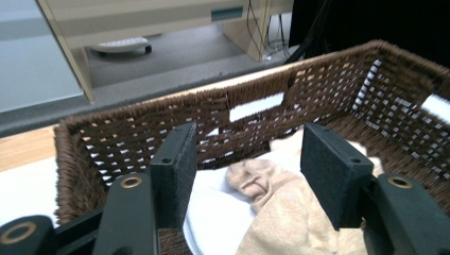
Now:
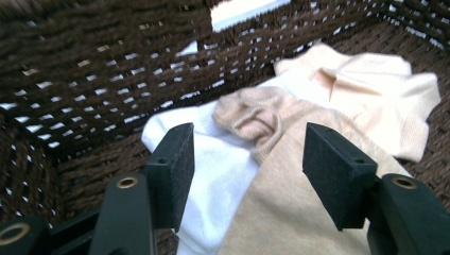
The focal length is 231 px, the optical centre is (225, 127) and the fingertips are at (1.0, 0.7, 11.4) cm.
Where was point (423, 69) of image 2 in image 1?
[377, 153]
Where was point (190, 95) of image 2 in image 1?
[208, 160]
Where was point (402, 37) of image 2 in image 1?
[363, 128]
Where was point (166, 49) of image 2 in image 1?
[199, 132]
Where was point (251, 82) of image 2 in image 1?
[252, 154]
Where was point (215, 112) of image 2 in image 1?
[227, 175]
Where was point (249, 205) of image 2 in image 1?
[248, 241]
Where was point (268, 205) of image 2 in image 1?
[261, 242]
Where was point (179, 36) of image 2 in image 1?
[209, 125]
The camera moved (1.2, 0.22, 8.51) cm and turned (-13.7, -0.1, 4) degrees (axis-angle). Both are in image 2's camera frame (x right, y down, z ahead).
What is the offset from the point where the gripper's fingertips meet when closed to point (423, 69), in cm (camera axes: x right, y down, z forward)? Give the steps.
In image 1: (377, 153)
Lens distortion: small
With the camera's turn undone = (377, 153) rotated by (13.7, 0.1, -4) degrees = (378, 87)
Parallax in x = 378 - 423 = -45 px
Pixels from centre = 378 - 225 = 153 px
Depth = (focal length · move right - pixels from centre · move ahead) / parallax = (231 · 1.2 - 153 · 8.51) / (-45) = (277.2 - 1302.03) / (-45) = -1024.83 / (-45) = 22.8 cm
Right of the camera ≈ 19.8 cm
Down from the camera ≈ -5.8 cm
From the fingertips = (right, down, depth) - fingertips = (19.8, -5.8, 22.8) - (1.0, 0.7, 11.4) = (18.8, -6.5, 11.4) cm
Between the fingers? no
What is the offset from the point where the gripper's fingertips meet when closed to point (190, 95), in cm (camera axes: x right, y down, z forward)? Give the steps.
In image 1: (208, 160)
Lens distortion: small
With the camera's turn undone = (208, 160) rotated by (13.7, 0.1, -4) degrees = (209, 106)
Parallax in x = 209 - 190 = 19 px
Pixels from centre = 209 - 225 = -16 px
Depth = (focal length · move right - pixels from centre · move ahead) / parallax = (231 · 1.2 - (-16) · 8.51) / 19 = (277.2 - (-136.16)) / 19 = 413.36 / 19 = 21.8 cm
Right of the camera = (x - centre x) · depth / focal length = (190 - 225) · 21.8 / 231 = -3.3 cm
Down from the camera = (y - centre y) · depth / focal length = (95 - 127) · 21.8 / 231 = -3.0 cm
From the fingertips = (right, down, depth) - fingertips = (-3.3, -3.0, 21.8) - (1.0, 0.7, 11.4) = (-4.3, -3.7, 10.4) cm
Between the fingers? no
